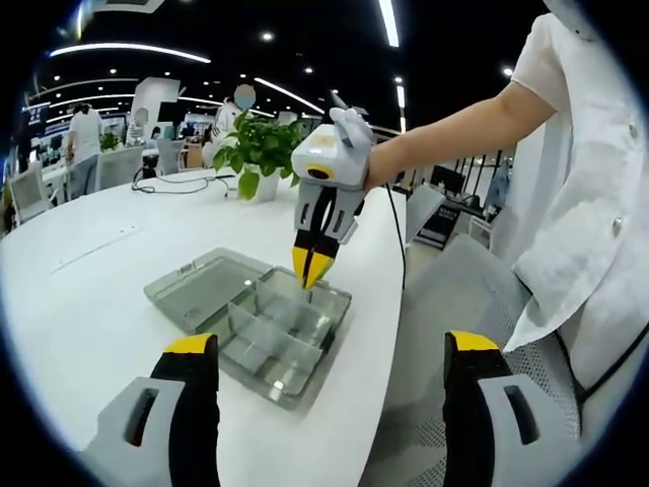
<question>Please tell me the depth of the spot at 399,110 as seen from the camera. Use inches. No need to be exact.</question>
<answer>about 166 inches</answer>
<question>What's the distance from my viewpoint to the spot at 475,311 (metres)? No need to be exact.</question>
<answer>about 0.21 metres</answer>
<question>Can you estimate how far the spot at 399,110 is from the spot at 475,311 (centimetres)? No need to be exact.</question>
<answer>about 535 centimetres</answer>
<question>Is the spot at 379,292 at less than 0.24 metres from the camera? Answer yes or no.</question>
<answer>no</answer>
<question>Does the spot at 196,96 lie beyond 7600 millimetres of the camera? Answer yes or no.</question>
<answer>no</answer>
